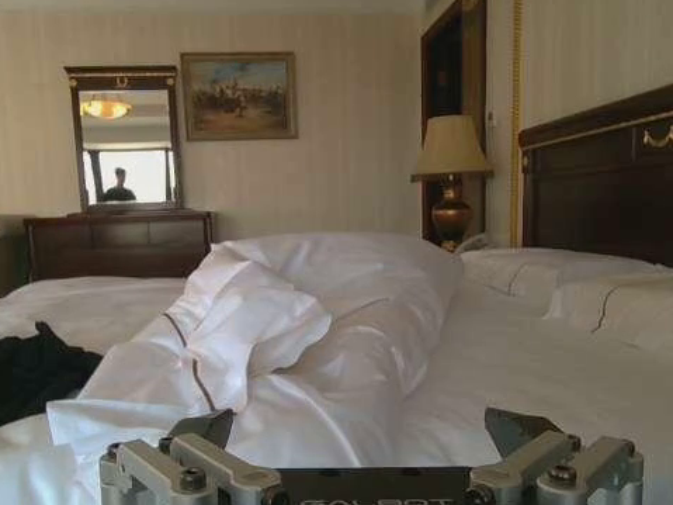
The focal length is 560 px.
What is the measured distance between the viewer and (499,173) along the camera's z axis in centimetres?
294.6

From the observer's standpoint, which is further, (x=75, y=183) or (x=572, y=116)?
(x=75, y=183)

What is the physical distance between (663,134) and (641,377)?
107.9 centimetres

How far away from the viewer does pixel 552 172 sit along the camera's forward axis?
7.673 ft

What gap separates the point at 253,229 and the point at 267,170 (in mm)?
448

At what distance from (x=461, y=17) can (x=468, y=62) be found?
35.8 cm

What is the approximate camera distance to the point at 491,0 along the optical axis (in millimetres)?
3012

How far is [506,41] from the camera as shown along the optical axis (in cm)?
284.7

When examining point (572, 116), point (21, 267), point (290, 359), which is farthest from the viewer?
point (21, 267)

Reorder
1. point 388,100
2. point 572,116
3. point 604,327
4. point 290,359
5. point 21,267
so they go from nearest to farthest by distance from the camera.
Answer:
point 290,359 → point 604,327 → point 572,116 → point 21,267 → point 388,100

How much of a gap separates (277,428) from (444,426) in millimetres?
281

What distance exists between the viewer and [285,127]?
13.599ft

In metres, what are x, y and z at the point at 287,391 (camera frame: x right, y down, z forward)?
(-0.053, 0.151, 0.592)

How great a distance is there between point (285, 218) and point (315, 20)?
1443 mm

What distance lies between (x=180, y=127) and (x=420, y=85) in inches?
71.01

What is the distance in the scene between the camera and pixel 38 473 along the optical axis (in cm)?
54.7

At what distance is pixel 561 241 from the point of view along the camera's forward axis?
2294 mm

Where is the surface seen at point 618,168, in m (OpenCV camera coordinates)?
(0.963, -0.285, 1.918)

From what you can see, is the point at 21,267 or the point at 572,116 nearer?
the point at 572,116

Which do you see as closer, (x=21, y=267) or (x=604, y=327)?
(x=604, y=327)

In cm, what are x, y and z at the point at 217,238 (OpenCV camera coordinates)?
(-88.7, -10.0, 412.4)

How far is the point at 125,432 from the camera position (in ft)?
1.620

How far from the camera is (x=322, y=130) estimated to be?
4.189m
